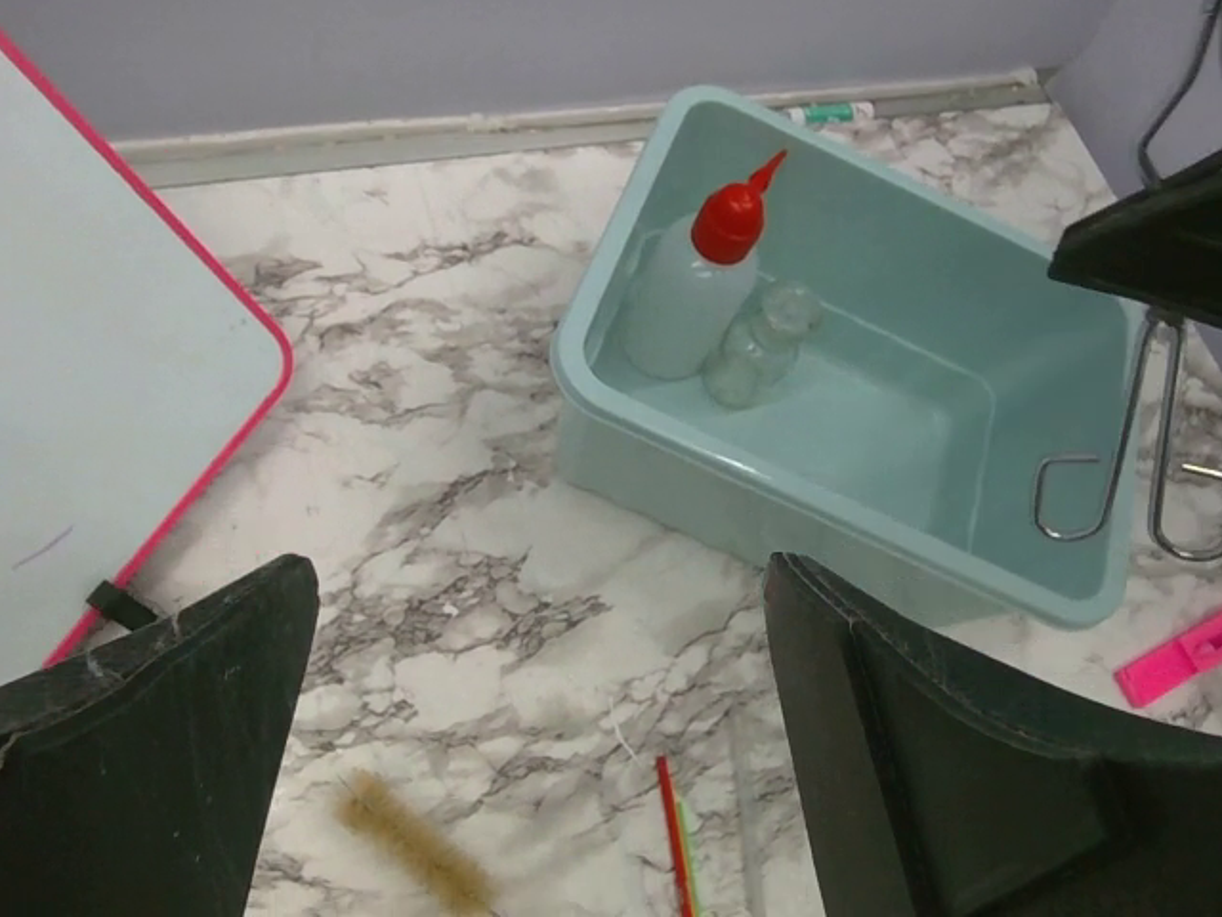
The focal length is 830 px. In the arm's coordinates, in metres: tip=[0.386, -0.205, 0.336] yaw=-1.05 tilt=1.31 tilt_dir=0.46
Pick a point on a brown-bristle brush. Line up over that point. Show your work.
Brown-bristle brush: pixel (371, 810)
Spot straight below the gripper: (430, 756)
Offset right in the picture ≈ -0.028 m
Offset up in the picture ≈ -0.027 m
Picture right, in the arm's axes = (cos(yaw), sin(yaw)) = (cos(-1.05), sin(-1.05)) = (0.498, -0.867)
Picture up, in the arm's axes = (-sin(yaw), cos(yaw)) = (0.867, 0.498)
Move = offset right × picture right + offset up × picture up = -0.028 × (0.498, -0.867) + (-0.027) × (0.867, 0.498) = (-0.037, 0.011) m
Goal = tip + move = (0.386, -0.205) + (-0.037, 0.011) = (0.349, -0.194) m
Length of the move = √((-0.037)² + 0.011²) = 0.039 m
Already lined up (within 0.02 m)? 0.039 ≥ 0.02, so no
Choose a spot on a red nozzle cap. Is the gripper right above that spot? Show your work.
Red nozzle cap: pixel (726, 230)
Spot straight below the gripper: (430, 756)
Offset right in the picture ≈ 0.121 m
Offset up in the picture ≈ 0.241 m
Picture right, in the arm's axes = (cos(yaw), sin(yaw)) = (cos(-1.05), sin(-1.05)) = (0.498, -0.867)
Picture up, in the arm's axes = (-sin(yaw), cos(yaw)) = (0.867, 0.498)
Move = offset right × picture right + offset up × picture up = 0.121 × (0.498, -0.867) + 0.241 × (0.867, 0.498) = (0.269, 0.015) m
Goal = tip + move = (0.386, -0.205) + (0.269, 0.015) = (0.655, -0.190) m
Length of the move = √(0.269² + 0.015²) = 0.269 m
Lined up (within 0.02 m)? 0.269 ≥ 0.02, so no
